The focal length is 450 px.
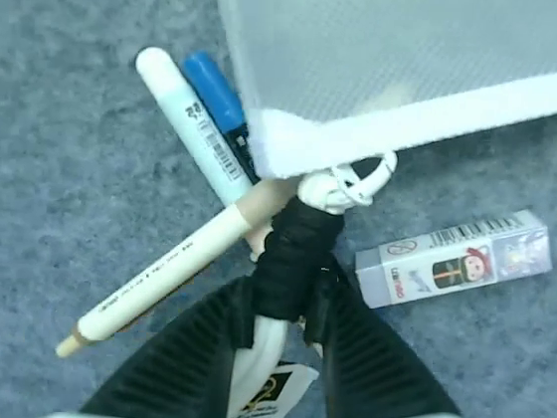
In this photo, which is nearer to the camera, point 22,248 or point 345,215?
point 345,215

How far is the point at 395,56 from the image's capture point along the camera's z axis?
13.5cm

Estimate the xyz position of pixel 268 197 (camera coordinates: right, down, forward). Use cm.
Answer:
(-0.3, -0.4, 13.9)

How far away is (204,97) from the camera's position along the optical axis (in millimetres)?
141

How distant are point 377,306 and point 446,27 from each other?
0.090 meters

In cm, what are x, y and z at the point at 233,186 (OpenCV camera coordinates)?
(-1.5, -0.7, 14.6)

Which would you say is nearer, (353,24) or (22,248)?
(353,24)

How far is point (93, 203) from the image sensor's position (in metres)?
0.166

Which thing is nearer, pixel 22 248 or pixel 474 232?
pixel 474 232

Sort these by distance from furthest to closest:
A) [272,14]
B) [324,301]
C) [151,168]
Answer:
[151,168]
[272,14]
[324,301]

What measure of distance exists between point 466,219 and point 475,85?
0.144ft

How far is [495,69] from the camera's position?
0.132 metres

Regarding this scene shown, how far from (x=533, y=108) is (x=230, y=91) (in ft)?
0.302

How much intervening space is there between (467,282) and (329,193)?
0.060m

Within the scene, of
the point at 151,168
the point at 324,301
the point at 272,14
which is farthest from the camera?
the point at 151,168

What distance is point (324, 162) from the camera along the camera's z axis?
11.7 cm

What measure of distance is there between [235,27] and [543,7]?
0.090 meters

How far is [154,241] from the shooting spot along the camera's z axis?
0.168 m

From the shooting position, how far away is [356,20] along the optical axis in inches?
5.26

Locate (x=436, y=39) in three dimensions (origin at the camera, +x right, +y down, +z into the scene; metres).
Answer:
(0.047, -0.051, 0.132)

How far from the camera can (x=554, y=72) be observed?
13.0 centimetres

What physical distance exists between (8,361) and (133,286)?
91 millimetres

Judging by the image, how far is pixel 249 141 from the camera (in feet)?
0.457
